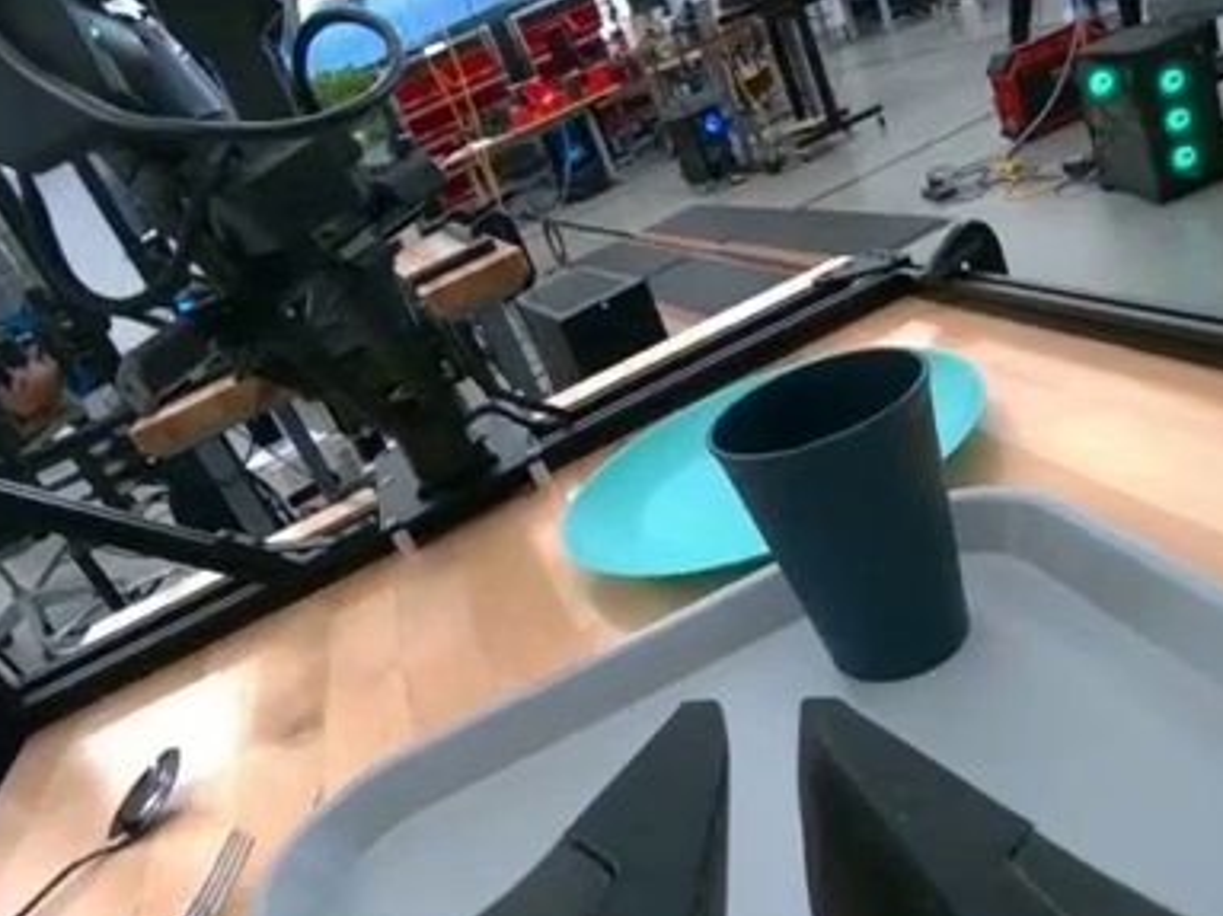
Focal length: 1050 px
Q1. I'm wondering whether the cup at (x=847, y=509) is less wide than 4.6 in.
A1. Yes.

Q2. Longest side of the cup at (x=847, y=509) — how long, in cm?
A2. ~12.3 cm.

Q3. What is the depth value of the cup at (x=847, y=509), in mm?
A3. ~347 mm.

